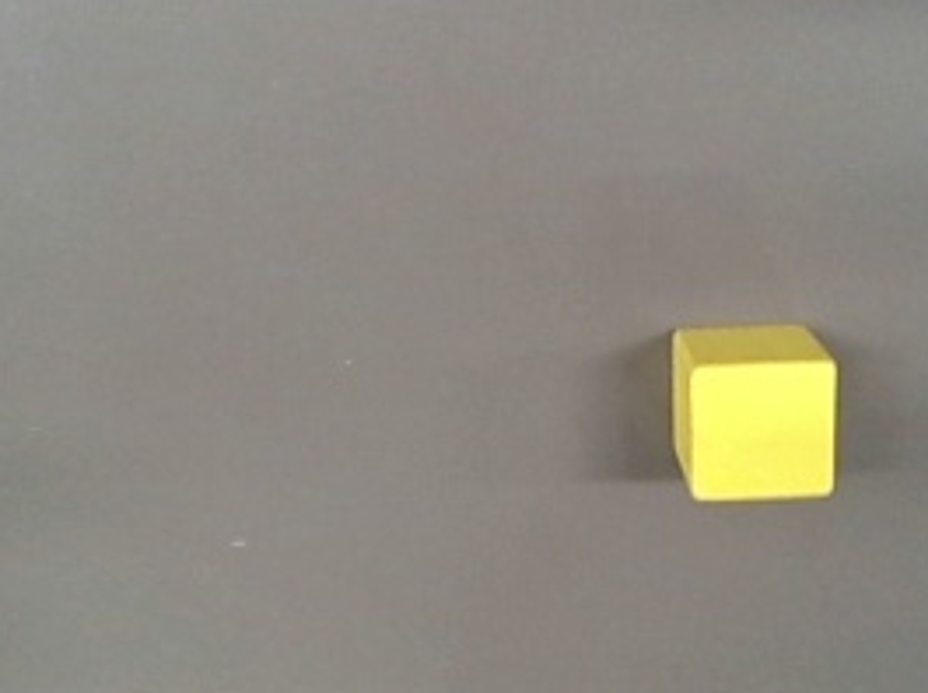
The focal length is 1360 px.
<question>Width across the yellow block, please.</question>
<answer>0.055 m.</answer>
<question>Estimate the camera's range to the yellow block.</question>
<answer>0.462 m.</answer>
